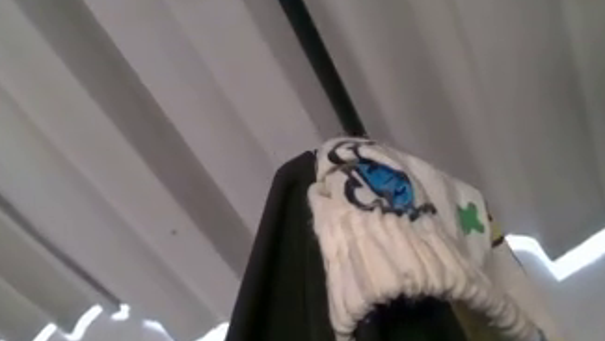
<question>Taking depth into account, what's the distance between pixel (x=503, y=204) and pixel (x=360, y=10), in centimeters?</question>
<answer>Approx. 54.2 cm</answer>
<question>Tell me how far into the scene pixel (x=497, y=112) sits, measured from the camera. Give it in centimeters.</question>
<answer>Approx. 119.3 cm</answer>
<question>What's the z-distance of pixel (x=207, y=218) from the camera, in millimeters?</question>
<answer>Approx. 1428 mm</answer>
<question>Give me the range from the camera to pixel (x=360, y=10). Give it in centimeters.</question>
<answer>Approx. 107.6 cm</answer>
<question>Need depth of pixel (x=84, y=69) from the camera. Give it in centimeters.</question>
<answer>Approx. 113.3 cm</answer>
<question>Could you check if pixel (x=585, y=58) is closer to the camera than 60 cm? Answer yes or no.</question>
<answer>No</answer>
